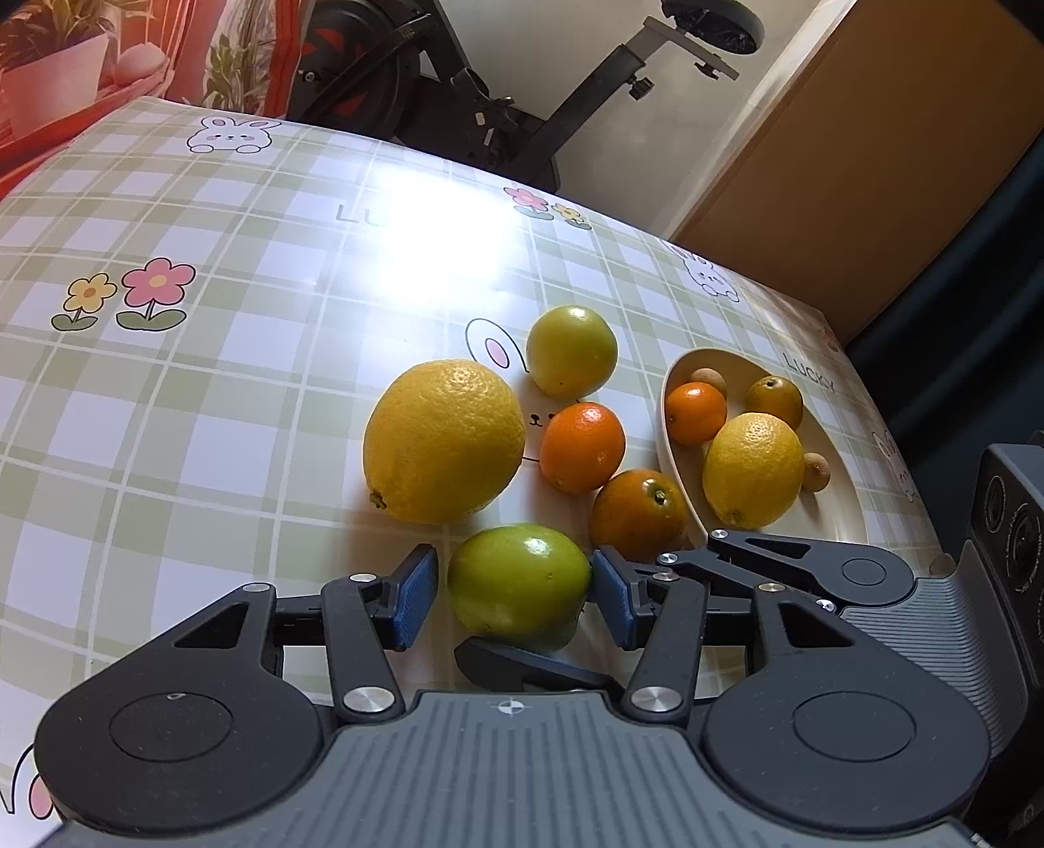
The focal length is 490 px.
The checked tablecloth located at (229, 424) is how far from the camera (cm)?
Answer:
17.0 cm or so.
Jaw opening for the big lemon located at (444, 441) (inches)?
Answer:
Probably around 2.1 in.
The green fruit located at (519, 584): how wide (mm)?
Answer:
Something like 43 mm.
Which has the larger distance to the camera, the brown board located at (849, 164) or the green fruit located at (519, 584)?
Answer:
The brown board, it's more distant.
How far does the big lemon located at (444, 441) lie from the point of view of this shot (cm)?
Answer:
14.9 cm or so.
